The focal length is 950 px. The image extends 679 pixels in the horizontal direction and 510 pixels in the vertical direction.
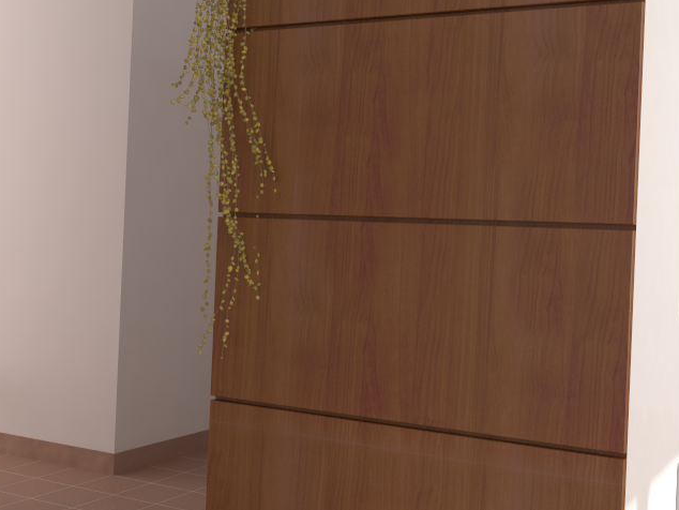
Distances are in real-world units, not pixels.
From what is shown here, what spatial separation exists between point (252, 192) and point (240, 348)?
0.34 metres

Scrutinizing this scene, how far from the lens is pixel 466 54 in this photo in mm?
1792

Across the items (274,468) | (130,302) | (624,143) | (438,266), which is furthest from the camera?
(130,302)

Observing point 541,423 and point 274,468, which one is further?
point 274,468

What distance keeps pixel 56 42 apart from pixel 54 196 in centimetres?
76

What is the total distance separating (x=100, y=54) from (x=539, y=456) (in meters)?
3.50

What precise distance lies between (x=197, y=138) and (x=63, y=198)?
733 mm

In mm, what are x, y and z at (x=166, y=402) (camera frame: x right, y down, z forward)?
(-866, 738, 4829)

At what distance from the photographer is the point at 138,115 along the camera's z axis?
4.55m

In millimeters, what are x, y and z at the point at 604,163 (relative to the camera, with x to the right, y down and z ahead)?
(469, -162, 1658)

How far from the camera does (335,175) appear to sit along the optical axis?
1.93 meters

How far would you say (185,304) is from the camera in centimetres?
492

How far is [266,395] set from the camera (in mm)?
2018

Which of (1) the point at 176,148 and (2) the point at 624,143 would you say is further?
(1) the point at 176,148

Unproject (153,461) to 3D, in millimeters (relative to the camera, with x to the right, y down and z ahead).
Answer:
(-913, 1015, 4753)

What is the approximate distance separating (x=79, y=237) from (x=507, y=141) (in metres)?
3.29

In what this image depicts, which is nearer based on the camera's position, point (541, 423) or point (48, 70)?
point (541, 423)

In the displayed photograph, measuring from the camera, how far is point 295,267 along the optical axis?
6.50 ft

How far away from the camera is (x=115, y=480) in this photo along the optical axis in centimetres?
442

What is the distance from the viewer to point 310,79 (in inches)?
77.4

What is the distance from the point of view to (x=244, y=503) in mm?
2045

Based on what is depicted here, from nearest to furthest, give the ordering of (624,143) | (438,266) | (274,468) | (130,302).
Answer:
(624,143) → (438,266) → (274,468) → (130,302)

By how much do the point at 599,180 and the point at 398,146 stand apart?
406 millimetres
